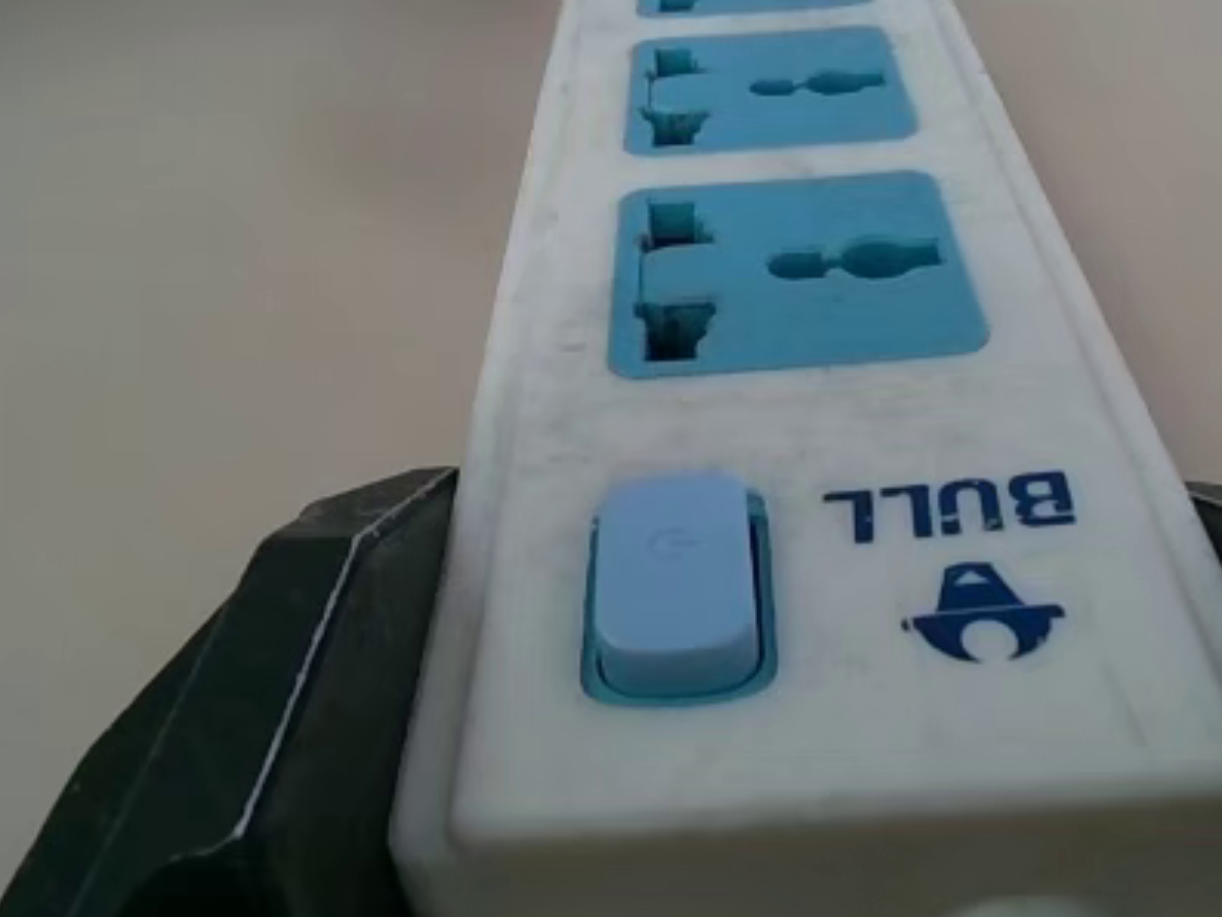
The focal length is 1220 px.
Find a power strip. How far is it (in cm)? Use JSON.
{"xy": [850, 708], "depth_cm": 7.4}
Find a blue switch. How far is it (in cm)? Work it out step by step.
Position in the image: (680, 603)
Edge pixels: (590, 586), (763, 586)
Apparent size = 763 - 590 = 173 px
Actual size ≈ 1.1 cm
Distance from the camera = focal length · actual size / apparent size = 1220 · 1.1 / 173 = 7.8 cm
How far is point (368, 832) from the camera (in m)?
0.066
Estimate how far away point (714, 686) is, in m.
0.075
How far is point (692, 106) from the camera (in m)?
0.139
